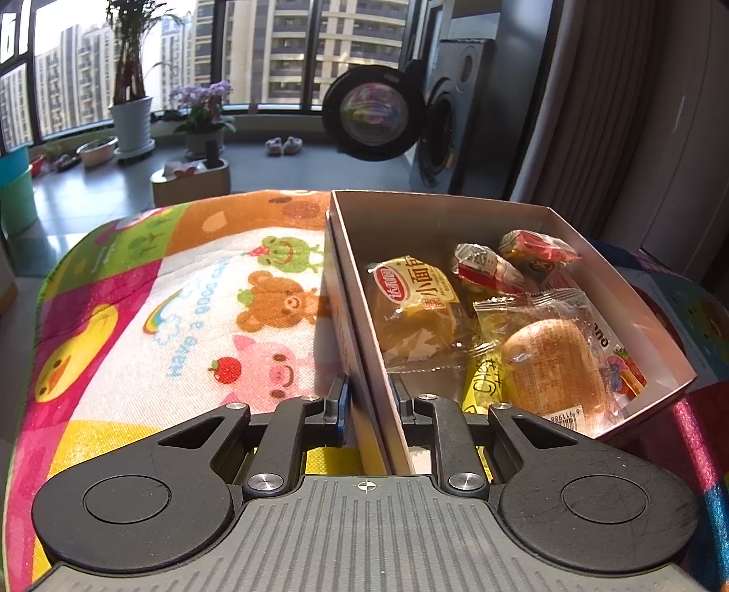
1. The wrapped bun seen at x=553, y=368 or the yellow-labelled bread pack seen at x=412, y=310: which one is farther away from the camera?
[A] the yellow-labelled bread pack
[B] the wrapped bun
A
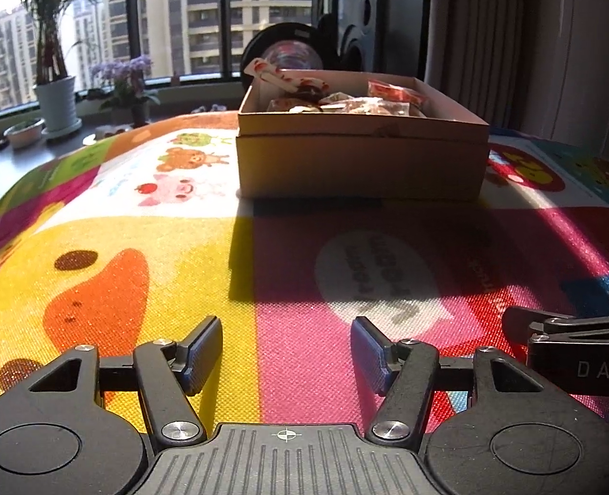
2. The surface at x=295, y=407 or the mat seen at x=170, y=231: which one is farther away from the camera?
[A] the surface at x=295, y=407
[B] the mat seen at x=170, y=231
B
